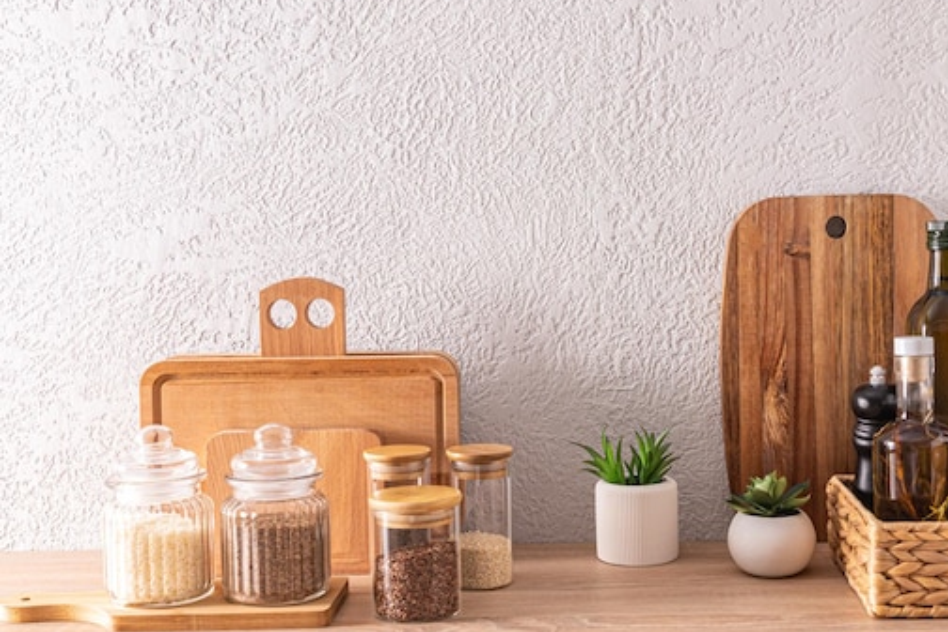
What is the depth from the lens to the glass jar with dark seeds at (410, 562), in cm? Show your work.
Edge pixels: (415, 486), (415, 622)
Physical size across the view ~ 12.1 cm
Apparent size = 622 - 486 = 136 px
Focal length ~ 1130 px
Distance from the camera = focal length * physical size / apparent size = 1130 * 12.1 / 136 = 100.5 cm
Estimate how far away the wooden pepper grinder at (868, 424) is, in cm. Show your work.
Edge pixels: (871, 366), (871, 508)
Physical size across the view ~ 14.3 cm
Apparent size = 508 - 366 = 142 px
Distance from the camera = focal length * physical size / apparent size = 1130 * 14.3 / 142 = 113.8 cm
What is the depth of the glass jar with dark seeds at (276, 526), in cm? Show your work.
Edge pixels: (272, 424), (277, 606)
Physical size across the view ~ 16.7 cm
Apparent size = sqrt((277 - 272)**2 + (606 - 424)**2) = 182 px
Distance from the camera = focal length * physical size / apparent size = 1130 * 16.7 / 182 = 103.7 cm
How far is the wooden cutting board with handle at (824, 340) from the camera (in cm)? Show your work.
Edge pixels: (854, 193), (733, 492)
Physical size across the view ~ 35.6 cm
Apparent size = sqrt((854 - 733)**2 + (492 - 193)**2) = 323 px
Distance from the camera = focal length * physical size / apparent size = 1130 * 35.6 / 323 = 124.5 cm
